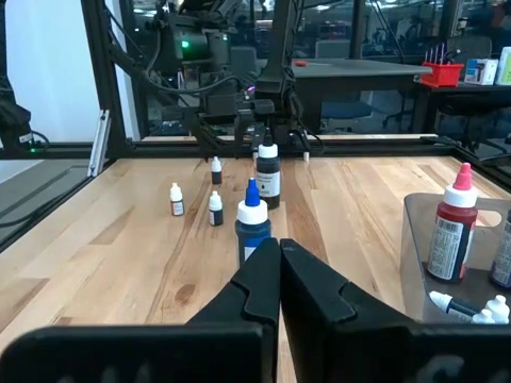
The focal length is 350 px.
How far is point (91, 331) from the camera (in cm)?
3.5
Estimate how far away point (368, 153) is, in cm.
74.9
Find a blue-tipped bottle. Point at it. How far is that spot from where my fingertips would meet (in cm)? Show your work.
Where the fingertips would meet: pixel (280, 251), depth ≈ 10.9 cm
Blue-tipped bottle: pixel (253, 223), depth ≈ 31.4 cm
Forward = object depth - fingertip depth = 31.4 - 10.9 = 20.5 cm
Right of the fingertips ≈ -0.5 cm
Down from the fingertips ≈ 1.0 cm
Distance = √(forward² + right² + down²) = √(20.5² + (-0.5)² + 1.0²) = 20.5 cm
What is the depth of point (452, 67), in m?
2.138
